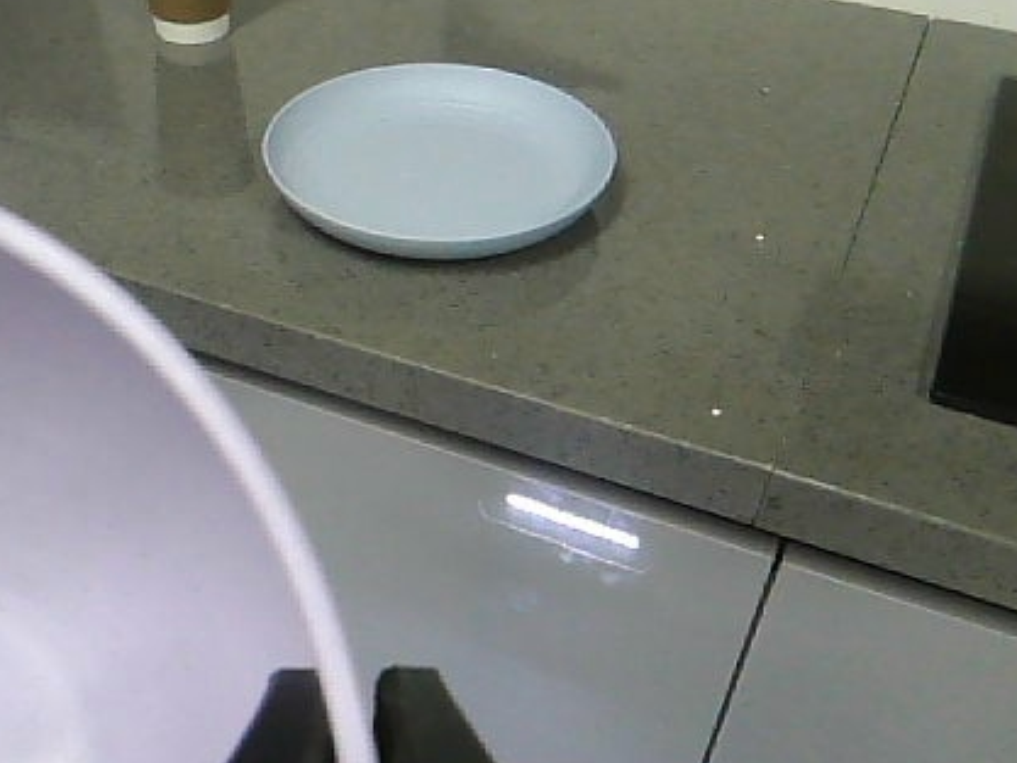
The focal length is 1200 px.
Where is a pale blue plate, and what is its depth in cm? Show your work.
Pixel: (413, 159)
Edge pixels: (264, 160), (615, 160)
Apparent size = 615 - 264 = 351 px
Actual size ≈ 22.0 cm
Distance from the camera = focal length * actual size / apparent size = 1200 * 22.0 / 351 = 75.2 cm
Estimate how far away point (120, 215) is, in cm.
75.9
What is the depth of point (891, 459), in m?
0.59
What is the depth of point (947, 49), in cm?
93.5
